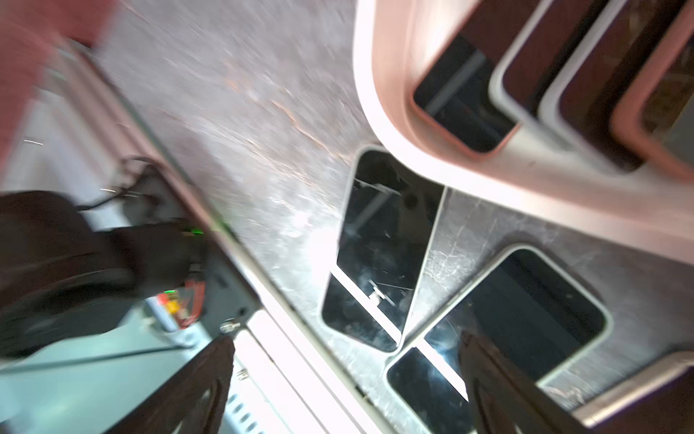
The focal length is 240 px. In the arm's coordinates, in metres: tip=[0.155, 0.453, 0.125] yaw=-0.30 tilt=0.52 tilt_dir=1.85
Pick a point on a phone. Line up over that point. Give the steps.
Phone: at (394, 202)
Where the gripper would land: (384, 276)
Error right in the image ≈ 0.006 m
Error up in the image ≈ 0.057 m
Image right, in the arm's axes = (cos(yaw), sin(yaw)) = (cos(-0.30), sin(-0.30)) = (0.955, -0.296)
Image up, in the arm's axes = (-sin(yaw), cos(yaw)) = (0.296, 0.955)
Move = error right × image right + error up × image up = 0.006 × (0.955, -0.296) + 0.057 × (0.296, 0.955) = (0.023, 0.053) m
Goal = tip + move = (0.155, 0.453) + (0.023, 0.053) = (0.178, 0.506) m
Length of the move = √(0.023² + 0.053²) = 0.058 m
Already lined up (within 0.02 m)? 0.058 ≥ 0.02, so no
